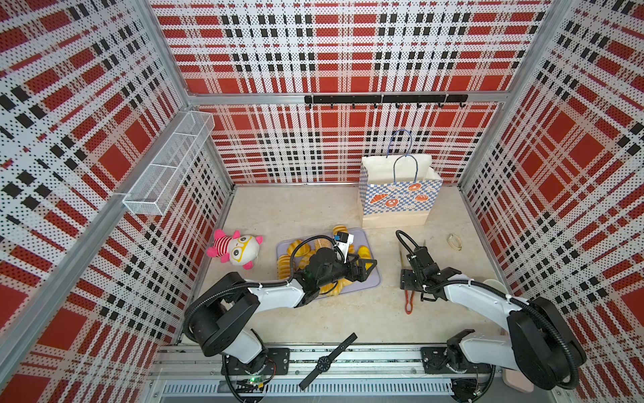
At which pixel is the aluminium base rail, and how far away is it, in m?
(366, 374), 0.734 m
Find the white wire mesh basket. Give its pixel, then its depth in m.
(152, 193), 0.692 m
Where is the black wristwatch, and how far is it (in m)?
(324, 363), 0.740 m
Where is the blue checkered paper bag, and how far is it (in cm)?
(398, 187), 88.8 cm
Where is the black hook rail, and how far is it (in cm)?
(353, 99), 89.1 cm
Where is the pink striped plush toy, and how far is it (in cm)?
(237, 249), 91.7 cm
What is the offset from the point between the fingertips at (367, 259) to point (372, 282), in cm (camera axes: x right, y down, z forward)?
3.2, 10.2, 8.6
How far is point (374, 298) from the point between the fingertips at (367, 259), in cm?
16.3
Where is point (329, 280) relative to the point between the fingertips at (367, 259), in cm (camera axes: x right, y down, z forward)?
-12.3, 3.9, -10.4
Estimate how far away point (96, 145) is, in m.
0.58
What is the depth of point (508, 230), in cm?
95.6
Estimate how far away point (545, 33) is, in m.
0.75
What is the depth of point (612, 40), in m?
0.59
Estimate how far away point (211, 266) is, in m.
0.96
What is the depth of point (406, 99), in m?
0.93
